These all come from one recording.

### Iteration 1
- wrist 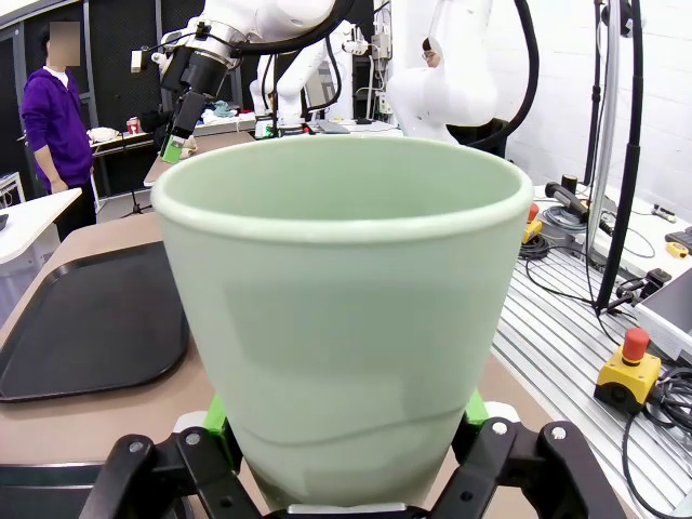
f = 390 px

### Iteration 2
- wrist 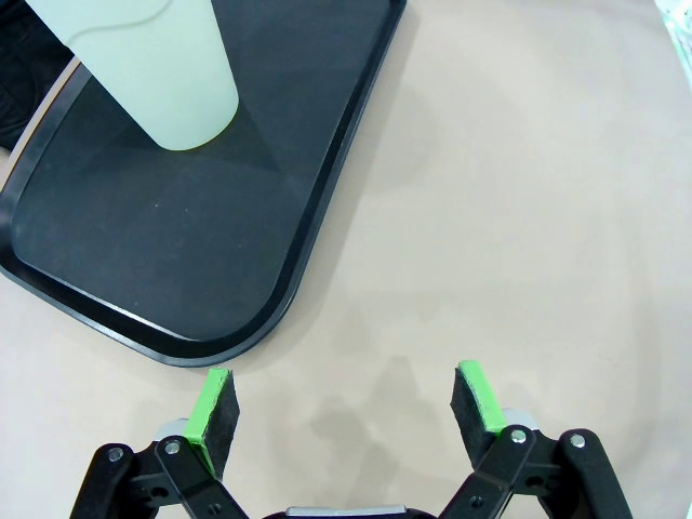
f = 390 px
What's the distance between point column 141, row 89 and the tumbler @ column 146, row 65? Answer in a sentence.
That's roughly 18 mm.
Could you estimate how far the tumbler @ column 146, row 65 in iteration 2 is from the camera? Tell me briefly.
About 154 mm from the camera.
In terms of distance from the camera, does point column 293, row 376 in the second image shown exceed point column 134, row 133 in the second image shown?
No
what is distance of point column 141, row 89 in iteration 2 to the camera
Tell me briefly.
168 mm.
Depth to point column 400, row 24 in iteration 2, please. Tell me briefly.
259 mm.
